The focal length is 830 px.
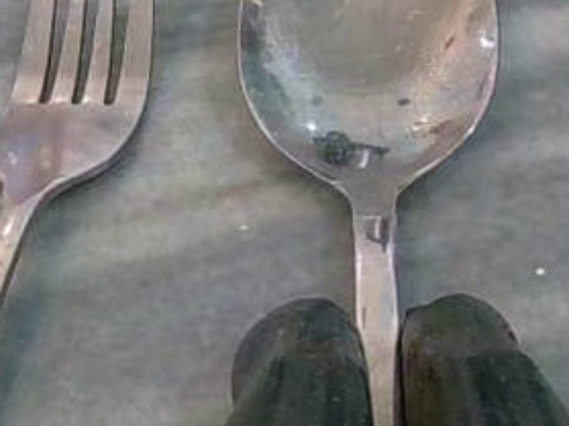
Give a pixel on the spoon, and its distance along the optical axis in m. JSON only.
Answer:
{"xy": [366, 13], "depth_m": 0.135}

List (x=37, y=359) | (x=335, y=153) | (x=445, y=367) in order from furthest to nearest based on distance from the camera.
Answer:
(x=335, y=153), (x=37, y=359), (x=445, y=367)

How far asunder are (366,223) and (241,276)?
0.020 meters

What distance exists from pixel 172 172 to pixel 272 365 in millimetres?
48

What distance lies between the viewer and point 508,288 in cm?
11.0

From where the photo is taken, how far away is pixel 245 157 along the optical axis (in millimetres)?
129

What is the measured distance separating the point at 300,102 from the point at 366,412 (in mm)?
65

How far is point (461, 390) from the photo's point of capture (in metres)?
0.078

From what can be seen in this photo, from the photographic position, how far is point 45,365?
4.17 inches

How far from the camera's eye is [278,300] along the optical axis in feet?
0.362

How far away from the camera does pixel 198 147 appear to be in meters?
0.131

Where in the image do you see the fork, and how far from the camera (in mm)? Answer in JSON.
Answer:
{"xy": [66, 141], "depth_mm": 129}

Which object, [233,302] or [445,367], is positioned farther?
[233,302]

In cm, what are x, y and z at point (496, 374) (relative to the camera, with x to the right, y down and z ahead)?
(2.1, 1.6, 8.1)

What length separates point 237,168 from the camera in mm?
128

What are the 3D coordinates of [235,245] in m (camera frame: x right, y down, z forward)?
(-0.007, 0.005, 0.117)

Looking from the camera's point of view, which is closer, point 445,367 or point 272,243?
point 445,367

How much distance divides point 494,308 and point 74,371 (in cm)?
5.6

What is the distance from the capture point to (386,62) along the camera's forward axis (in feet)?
0.439
